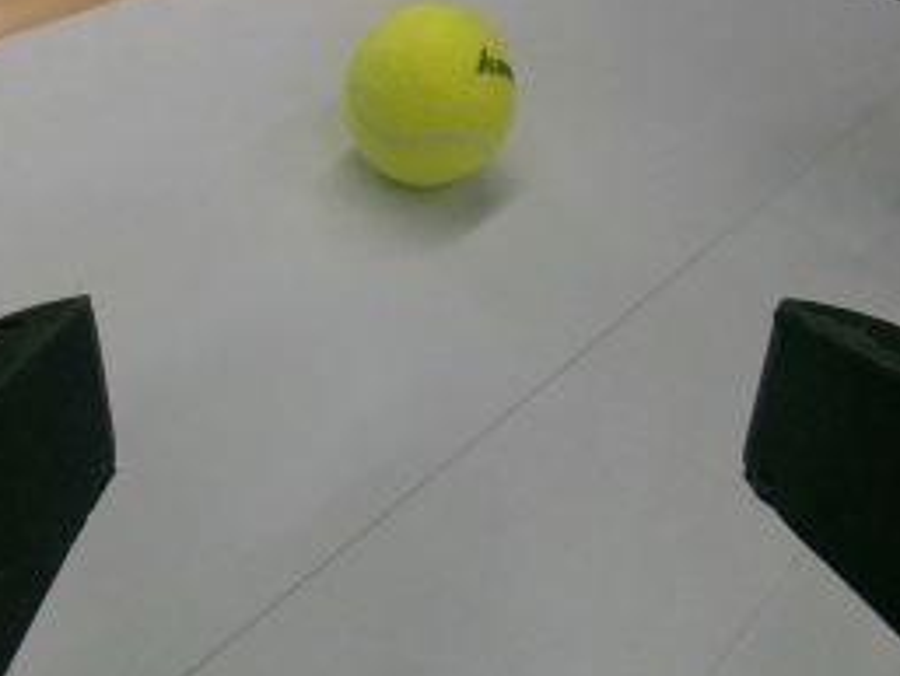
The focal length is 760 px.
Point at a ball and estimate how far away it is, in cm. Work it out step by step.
Position in the image: (432, 92)
Edges: (344, 94), (516, 94)
Span in pixels = 516 - 344 = 172 px
Real span ≈ 6.3 cm
Depth = focal length × real span / span in pixels = 760 × 6.3 / 172 = 27.8 cm
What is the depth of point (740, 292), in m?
0.294
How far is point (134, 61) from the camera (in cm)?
35.3
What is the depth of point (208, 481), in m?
0.223
